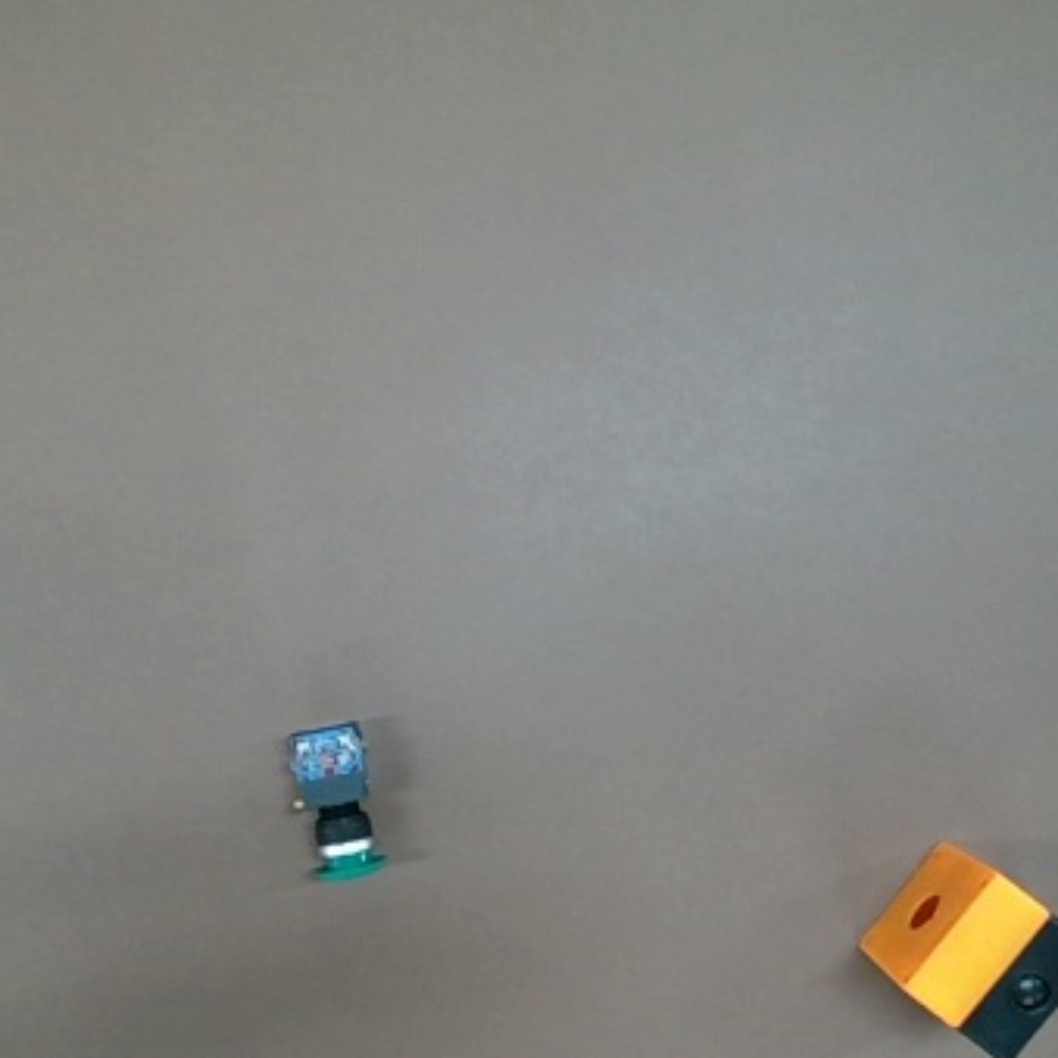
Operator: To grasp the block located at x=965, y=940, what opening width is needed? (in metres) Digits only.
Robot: 0.093
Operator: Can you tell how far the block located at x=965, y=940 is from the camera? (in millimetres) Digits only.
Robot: 567
